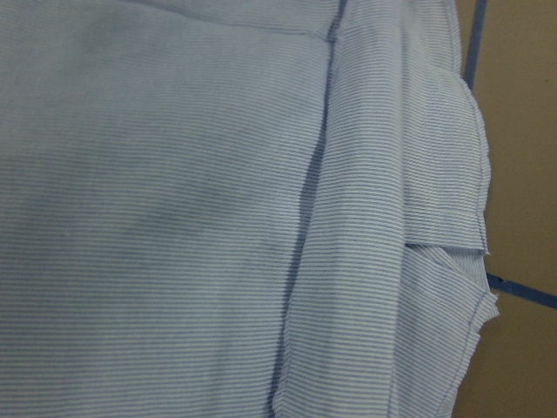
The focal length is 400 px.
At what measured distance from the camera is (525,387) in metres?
0.29

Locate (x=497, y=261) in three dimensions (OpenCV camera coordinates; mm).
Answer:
(163, 40, 301)

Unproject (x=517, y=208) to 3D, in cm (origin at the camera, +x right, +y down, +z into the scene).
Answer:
(18.6, 0.1, 31.4)

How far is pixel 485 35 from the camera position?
13.38 inches

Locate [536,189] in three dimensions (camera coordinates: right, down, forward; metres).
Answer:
(0.205, -0.015, 0.321)

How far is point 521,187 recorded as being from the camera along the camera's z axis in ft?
1.04

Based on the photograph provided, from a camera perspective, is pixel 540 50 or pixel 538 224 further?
pixel 540 50

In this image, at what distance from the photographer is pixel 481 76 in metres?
0.33

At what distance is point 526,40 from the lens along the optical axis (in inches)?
13.72

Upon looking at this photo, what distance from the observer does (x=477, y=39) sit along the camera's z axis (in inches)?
13.28

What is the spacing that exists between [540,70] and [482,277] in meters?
0.20

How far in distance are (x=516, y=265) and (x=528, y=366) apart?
0.238 ft

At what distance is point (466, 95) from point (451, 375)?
21.1 cm

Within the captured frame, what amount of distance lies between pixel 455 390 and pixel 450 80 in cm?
23.1

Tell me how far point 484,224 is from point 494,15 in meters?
0.19

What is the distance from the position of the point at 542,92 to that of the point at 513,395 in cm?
24.5

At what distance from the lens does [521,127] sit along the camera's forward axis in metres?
0.33

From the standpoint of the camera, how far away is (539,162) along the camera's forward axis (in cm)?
32.7

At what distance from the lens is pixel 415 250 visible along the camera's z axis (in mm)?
276
